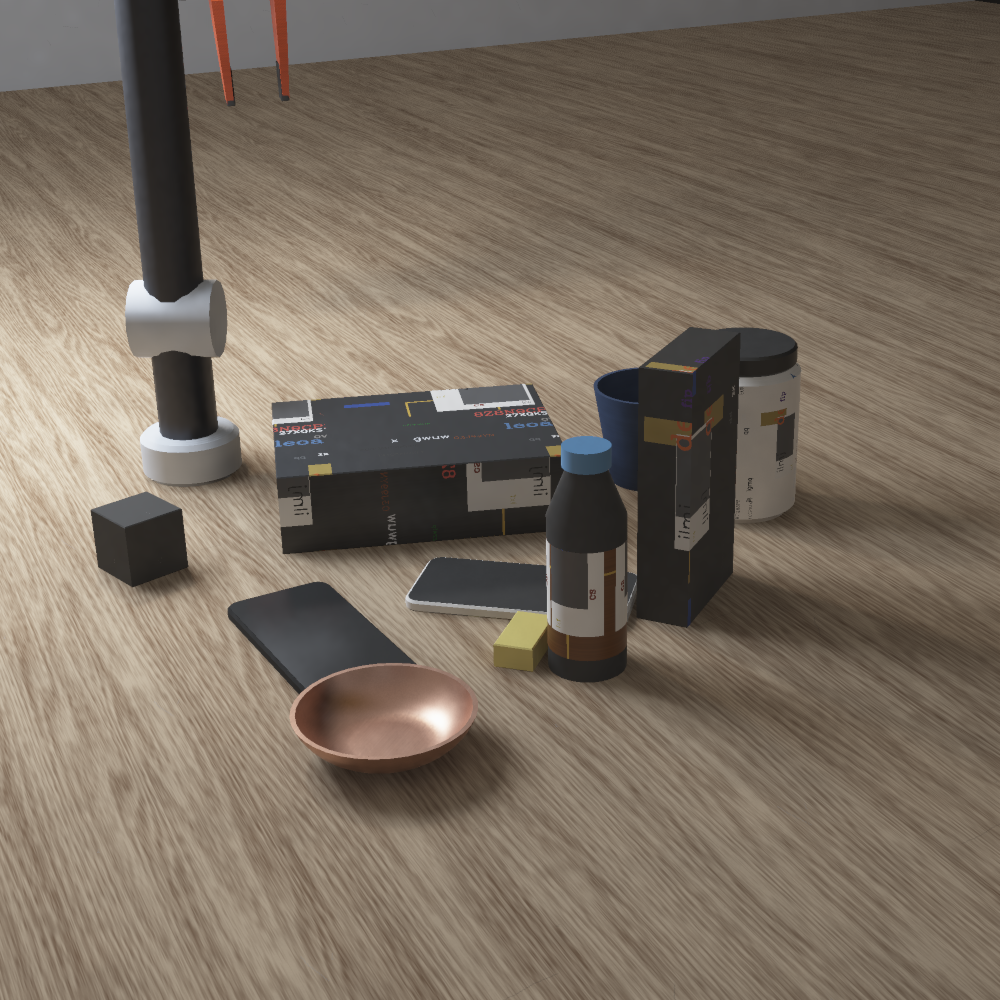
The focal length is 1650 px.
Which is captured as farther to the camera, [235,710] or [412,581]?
[412,581]

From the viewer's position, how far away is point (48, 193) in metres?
2.333

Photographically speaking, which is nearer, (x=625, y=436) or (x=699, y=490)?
(x=699, y=490)

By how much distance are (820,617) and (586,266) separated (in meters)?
0.894

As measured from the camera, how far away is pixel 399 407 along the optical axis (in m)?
1.302

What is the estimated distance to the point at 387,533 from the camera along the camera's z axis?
1.203m

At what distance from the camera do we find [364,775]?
925 mm

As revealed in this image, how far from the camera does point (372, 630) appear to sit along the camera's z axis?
3.502 feet

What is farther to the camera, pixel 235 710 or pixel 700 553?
pixel 700 553

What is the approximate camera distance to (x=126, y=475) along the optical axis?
134.7cm

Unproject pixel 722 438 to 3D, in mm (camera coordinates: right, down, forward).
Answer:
(146, -40, 1080)

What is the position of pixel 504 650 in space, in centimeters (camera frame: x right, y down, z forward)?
(0.3, 9.4, 102.8)

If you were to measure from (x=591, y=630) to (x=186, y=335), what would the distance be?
45.6 centimetres

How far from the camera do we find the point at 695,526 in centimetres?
105.8

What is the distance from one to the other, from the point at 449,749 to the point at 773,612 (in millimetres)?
283

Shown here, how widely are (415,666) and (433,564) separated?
0.589ft

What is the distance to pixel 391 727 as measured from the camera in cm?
96.4
